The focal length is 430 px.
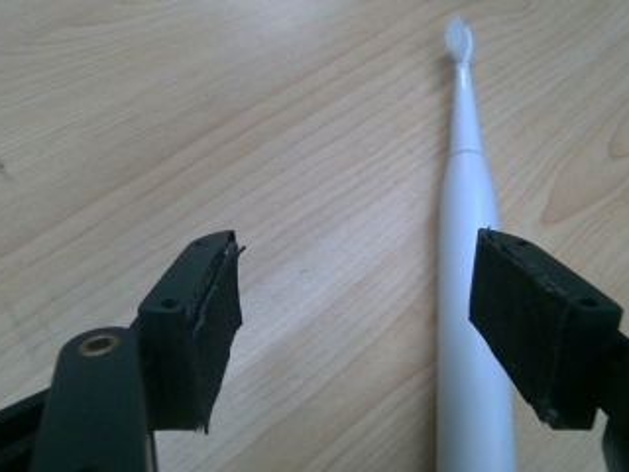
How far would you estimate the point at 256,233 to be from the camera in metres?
0.187

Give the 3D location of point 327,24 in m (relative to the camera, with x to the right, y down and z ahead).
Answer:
(0.007, -0.118, 0.237)

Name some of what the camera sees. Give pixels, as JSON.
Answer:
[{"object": "white electric toothbrush", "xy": [468, 266]}]

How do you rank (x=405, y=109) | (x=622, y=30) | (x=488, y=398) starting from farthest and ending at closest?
(x=622, y=30) → (x=405, y=109) → (x=488, y=398)

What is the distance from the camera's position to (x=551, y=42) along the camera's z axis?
24.0cm

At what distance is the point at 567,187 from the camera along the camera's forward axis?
0.203 m

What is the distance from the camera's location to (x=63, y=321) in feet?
0.555

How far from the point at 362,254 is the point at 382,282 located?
0.015m

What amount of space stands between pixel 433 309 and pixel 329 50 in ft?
0.482

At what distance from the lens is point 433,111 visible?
0.217 meters

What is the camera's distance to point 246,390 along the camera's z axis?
0.531 feet

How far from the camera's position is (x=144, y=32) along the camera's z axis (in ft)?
0.754

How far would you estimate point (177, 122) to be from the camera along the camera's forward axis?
8.19 inches

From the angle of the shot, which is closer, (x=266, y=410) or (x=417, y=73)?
(x=266, y=410)

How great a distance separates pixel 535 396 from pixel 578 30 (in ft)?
0.816

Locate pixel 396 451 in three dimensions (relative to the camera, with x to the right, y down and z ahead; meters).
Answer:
(0.030, 0.079, 0.156)

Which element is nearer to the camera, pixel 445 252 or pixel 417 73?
pixel 445 252

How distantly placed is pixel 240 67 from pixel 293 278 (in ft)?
0.387
